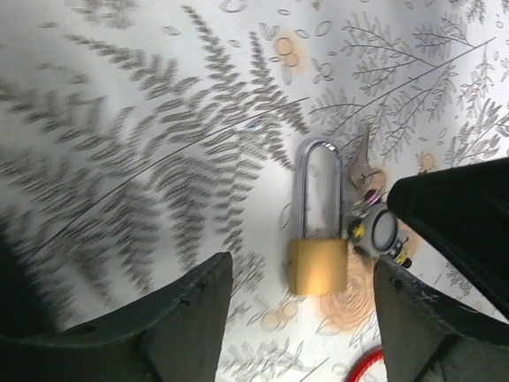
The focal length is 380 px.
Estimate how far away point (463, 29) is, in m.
0.234
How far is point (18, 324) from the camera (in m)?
0.097
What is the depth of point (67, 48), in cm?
12.7
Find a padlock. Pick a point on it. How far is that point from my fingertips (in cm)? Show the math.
Where the fingertips would meet: at (300, 261), depth ~ 14.9 cm
Padlock: at (318, 248), depth ~ 17.7 cm
Forward = object depth - fingertip depth = 17.7 - 14.9 = 2.8 cm
Right of the fingertips ~ 0.8 cm
Down from the fingertips ~ -0.2 cm
Straight-line distance = sqrt(forward**2 + right**2 + down**2) = sqrt(2.8**2 + 0.8**2 + (-0.2)**2) = 2.9 cm
